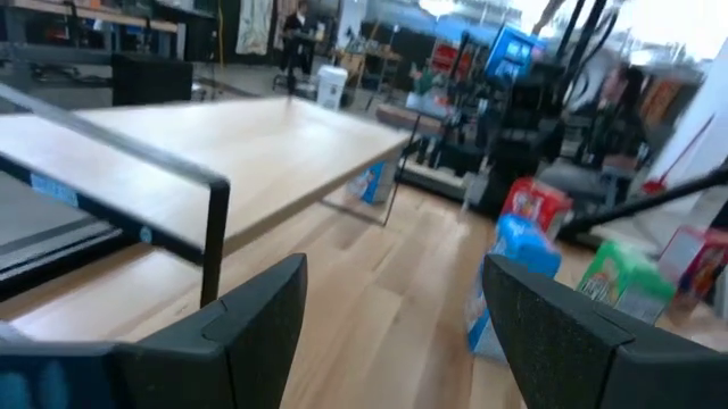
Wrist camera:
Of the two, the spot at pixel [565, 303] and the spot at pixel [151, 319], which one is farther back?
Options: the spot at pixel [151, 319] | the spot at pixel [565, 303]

the spot at pixel [151, 319]

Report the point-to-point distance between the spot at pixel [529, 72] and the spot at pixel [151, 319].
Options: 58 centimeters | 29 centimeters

58 centimeters

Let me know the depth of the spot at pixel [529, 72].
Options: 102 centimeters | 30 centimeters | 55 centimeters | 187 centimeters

55 centimeters

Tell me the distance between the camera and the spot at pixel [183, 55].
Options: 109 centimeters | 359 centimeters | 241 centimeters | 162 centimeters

359 centimeters

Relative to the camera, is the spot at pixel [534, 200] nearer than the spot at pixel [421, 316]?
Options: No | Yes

No

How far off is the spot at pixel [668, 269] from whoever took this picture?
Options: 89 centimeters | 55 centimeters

55 centimeters

